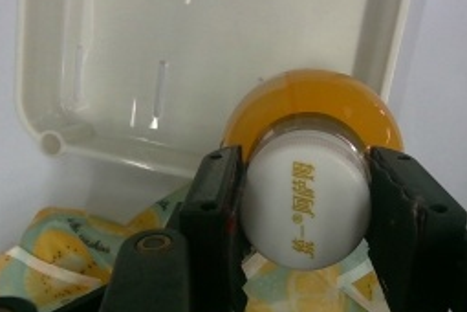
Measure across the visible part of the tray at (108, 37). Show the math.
Actual size ≈ 19.2 cm
Edges: (19, 62), (354, 62)
Size in the image = 354 - 19 = 335 px
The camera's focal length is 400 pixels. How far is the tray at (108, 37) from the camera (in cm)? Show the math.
Depth = focal length * actual size / size in the image = 400 * 19.2 / 335 = 22.9 cm
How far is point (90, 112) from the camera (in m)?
0.260
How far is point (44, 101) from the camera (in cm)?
24.1
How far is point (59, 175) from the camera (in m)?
0.275
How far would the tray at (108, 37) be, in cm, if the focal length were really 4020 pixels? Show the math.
Depth = focal length * actual size / size in the image = 4020 * 19.2 / 335 = 230.4 cm
